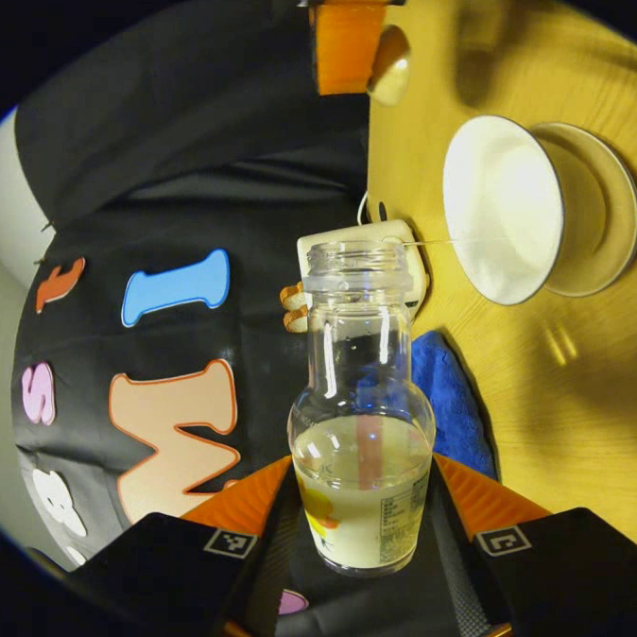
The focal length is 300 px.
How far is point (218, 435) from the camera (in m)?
0.445
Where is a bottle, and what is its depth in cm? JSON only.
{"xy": [362, 424], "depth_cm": 10.0}
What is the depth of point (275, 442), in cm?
44.8
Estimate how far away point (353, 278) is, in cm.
9.3
